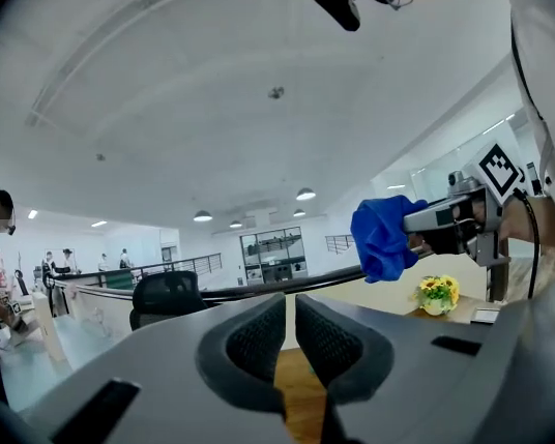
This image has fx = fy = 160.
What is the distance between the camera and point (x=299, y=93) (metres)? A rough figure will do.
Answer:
2.10 metres.
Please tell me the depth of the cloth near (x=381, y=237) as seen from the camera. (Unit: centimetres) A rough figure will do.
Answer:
19 centimetres.
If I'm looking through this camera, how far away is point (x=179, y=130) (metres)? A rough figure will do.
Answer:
It's roughly 2.42 metres from the lens.
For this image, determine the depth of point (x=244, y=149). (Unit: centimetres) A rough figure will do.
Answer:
I'd estimate 323 centimetres.
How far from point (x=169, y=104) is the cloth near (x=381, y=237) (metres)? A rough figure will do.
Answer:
I get 3.17 metres.
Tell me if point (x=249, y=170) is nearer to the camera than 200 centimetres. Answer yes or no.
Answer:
No
